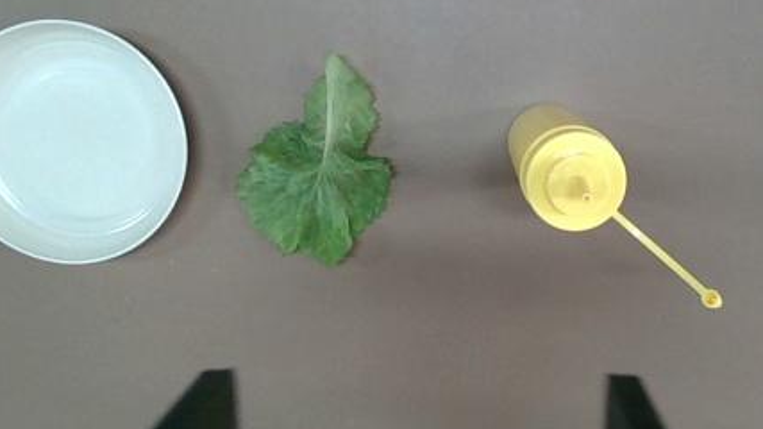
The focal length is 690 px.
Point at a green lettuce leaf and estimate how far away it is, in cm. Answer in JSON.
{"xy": [311, 188], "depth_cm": 56.1}
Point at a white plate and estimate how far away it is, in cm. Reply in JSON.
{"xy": [61, 120], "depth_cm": 56.6}
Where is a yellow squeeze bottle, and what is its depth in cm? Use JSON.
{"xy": [569, 168], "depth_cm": 40.8}
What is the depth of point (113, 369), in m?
0.60
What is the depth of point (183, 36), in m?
0.56
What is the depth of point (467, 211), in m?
0.58
